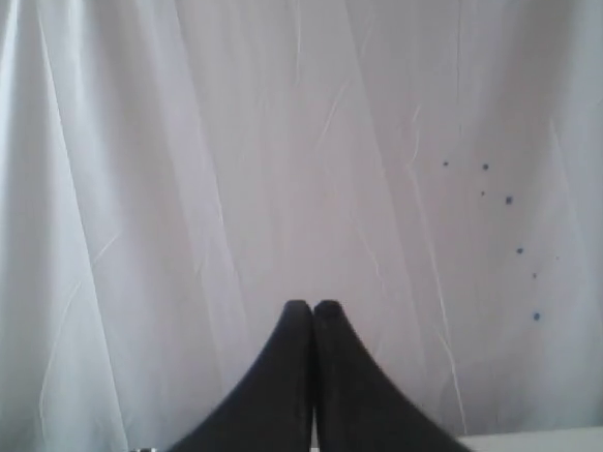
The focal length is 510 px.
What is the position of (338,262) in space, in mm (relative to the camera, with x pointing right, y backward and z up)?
(59, -804, -57)

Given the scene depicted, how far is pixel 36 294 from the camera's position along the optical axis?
2.921ft

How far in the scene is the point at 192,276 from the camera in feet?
2.76

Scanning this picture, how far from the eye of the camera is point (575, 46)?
0.71 metres

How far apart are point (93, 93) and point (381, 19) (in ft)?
1.52

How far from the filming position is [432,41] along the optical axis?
73.8 cm

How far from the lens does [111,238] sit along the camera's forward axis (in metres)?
0.85

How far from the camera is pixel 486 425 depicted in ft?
2.66

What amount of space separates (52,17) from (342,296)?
2.087ft

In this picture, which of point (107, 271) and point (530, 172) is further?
point (107, 271)

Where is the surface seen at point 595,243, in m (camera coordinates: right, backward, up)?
(0.426, -0.745, -0.025)

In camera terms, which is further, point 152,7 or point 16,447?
point 16,447

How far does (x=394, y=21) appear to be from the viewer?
29.15 inches

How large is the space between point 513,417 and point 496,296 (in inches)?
7.55

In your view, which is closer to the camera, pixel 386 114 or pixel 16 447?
pixel 386 114

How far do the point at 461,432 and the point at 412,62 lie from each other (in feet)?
1.89

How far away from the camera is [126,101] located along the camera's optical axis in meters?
0.81
